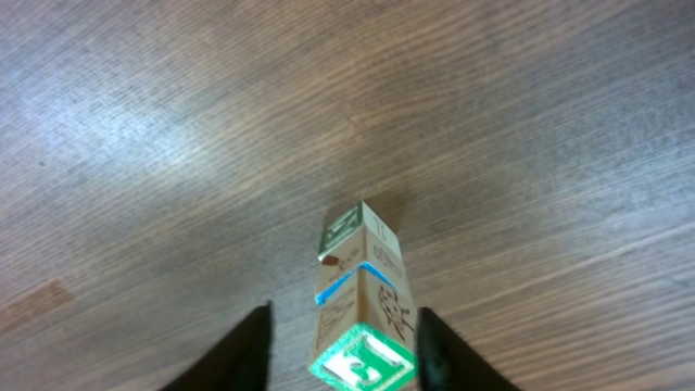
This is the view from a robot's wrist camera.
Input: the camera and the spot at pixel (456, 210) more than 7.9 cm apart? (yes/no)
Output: yes
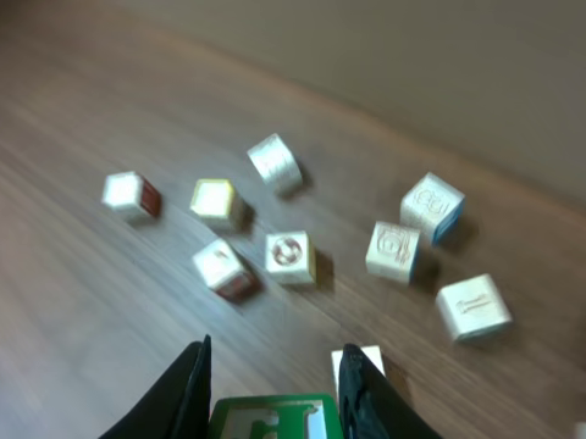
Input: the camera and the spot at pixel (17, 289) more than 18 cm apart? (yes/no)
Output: yes
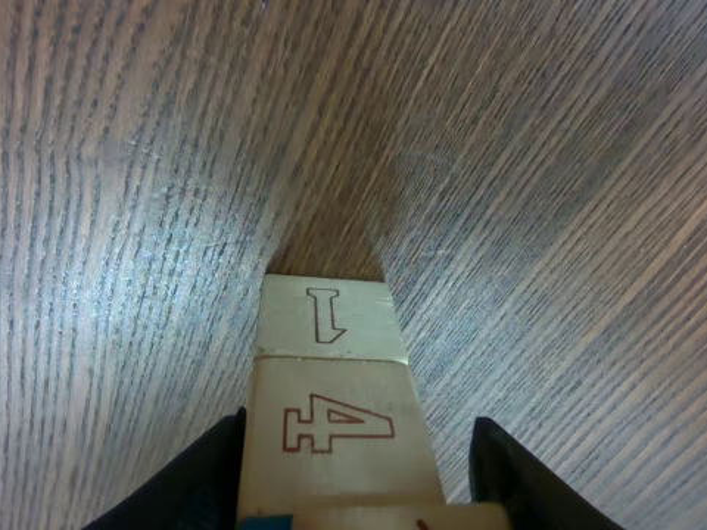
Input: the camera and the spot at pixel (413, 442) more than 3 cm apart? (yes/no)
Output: yes
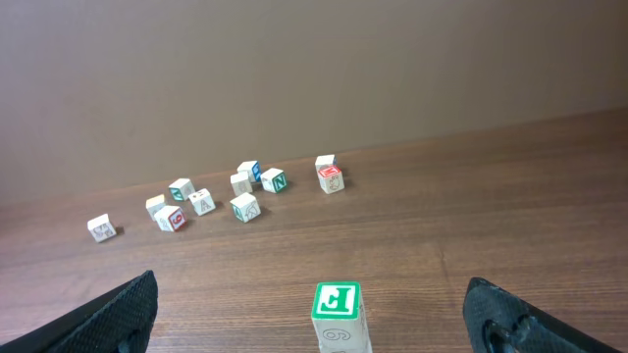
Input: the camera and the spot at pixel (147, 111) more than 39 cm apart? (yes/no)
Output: yes
